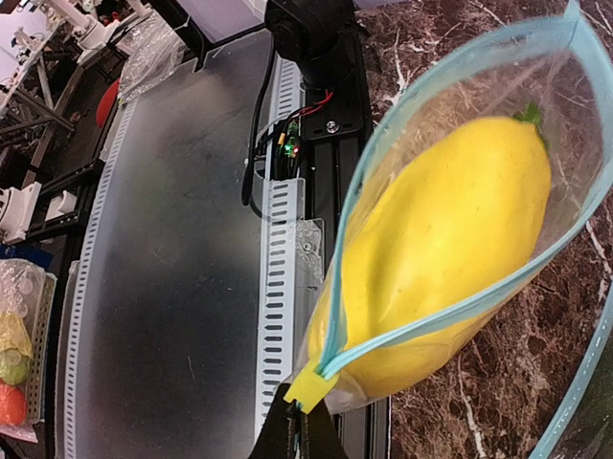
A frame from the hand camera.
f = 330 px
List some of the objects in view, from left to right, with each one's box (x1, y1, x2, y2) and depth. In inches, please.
red round object: [96, 79, 120, 128]; 51.0 in
clear plastic bag: [119, 12, 185, 102]; 23.1 in

